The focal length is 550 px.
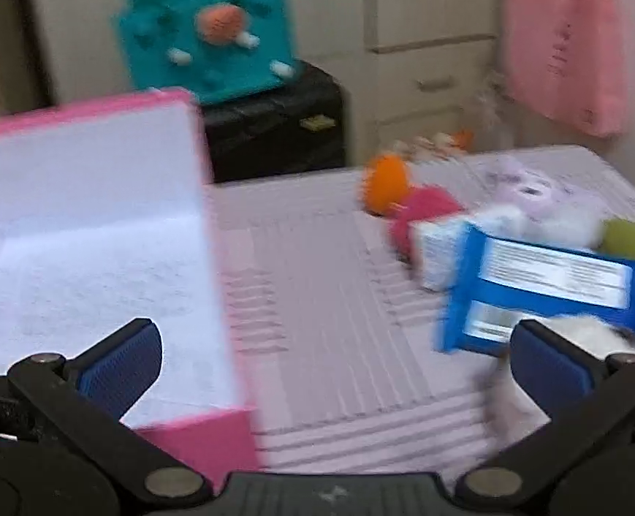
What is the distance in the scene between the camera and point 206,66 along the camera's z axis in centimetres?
89.3

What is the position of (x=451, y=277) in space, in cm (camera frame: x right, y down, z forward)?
(9.0, 1.4, 35.9)

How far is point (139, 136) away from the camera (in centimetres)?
39.3

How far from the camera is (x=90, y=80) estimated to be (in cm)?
100.4

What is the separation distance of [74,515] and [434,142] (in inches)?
54.67

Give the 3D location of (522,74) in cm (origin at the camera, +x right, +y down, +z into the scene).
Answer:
(43.9, -38.3, 105.5)

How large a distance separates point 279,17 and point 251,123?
0.638 feet

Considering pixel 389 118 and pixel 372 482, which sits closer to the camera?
pixel 372 482

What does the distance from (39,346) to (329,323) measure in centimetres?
19.6

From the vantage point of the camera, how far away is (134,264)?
0.40 metres

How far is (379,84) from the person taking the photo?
1.24 metres

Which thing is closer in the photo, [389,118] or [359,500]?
[359,500]

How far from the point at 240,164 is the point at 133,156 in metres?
0.59

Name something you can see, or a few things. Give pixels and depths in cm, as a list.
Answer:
- open pink box (47, 251): 40.7 cm
- striped table (324, 302): 36.6 cm
- pink bag (565, 68): 93.0 cm

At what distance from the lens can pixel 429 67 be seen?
1259 mm

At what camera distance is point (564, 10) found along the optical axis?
89.7 centimetres

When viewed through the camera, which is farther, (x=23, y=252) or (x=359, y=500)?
(x=23, y=252)

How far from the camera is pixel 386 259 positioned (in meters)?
0.40
